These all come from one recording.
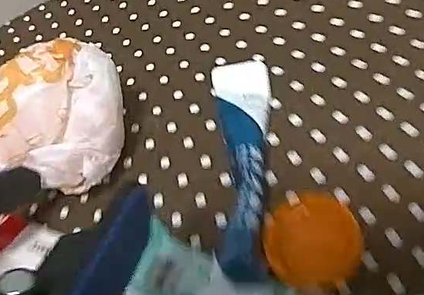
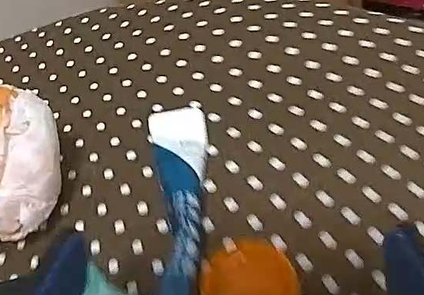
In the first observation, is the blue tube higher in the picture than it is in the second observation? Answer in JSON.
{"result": "yes"}
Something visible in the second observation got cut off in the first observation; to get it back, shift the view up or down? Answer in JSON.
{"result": "up"}
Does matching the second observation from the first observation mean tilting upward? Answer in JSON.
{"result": "yes"}
